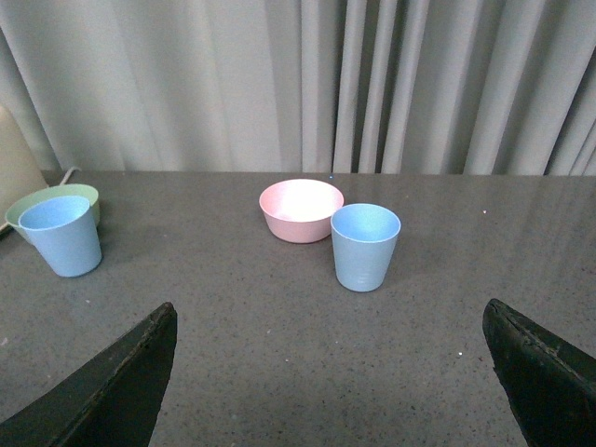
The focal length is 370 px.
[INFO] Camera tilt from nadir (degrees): 58°
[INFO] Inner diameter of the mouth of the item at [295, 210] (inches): 4.8 inches
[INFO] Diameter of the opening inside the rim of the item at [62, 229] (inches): 3.3 inches
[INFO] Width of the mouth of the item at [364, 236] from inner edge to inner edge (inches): 2.8 inches
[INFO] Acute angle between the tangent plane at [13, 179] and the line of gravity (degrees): 1°
